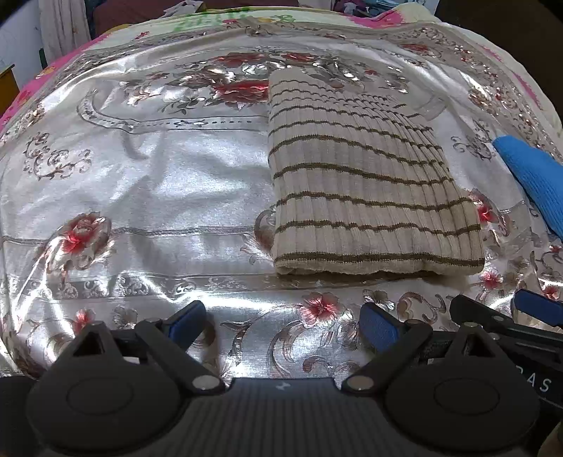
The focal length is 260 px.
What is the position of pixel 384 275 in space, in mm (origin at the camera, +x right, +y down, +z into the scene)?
(77, 23, 186)

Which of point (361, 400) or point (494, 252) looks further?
point (494, 252)

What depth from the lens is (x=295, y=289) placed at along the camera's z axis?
17.8cm

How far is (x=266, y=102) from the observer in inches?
12.53

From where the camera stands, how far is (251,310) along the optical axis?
16.7 centimetres

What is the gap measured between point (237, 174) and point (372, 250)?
146 mm

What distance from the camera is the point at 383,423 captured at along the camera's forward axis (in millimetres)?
42

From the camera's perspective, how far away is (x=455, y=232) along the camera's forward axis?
183mm

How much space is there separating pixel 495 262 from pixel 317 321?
20.3 cm

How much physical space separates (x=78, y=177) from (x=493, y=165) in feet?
1.887

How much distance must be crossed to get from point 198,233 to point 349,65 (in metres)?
0.464

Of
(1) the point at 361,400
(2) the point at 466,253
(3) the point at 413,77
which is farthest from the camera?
(3) the point at 413,77

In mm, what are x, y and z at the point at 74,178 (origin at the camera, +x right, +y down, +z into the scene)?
(-246, -78, 229)

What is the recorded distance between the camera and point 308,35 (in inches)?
22.28

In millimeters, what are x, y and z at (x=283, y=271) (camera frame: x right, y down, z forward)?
(1, 19, 181)

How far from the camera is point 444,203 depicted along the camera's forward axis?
0.638ft

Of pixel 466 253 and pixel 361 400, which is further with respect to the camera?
pixel 466 253

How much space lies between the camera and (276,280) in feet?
0.600

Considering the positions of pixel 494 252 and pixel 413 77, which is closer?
pixel 494 252

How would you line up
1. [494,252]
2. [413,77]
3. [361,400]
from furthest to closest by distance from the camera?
[413,77], [494,252], [361,400]

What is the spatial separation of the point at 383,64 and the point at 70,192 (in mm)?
634

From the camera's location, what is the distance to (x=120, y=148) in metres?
0.259

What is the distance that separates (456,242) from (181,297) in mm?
215
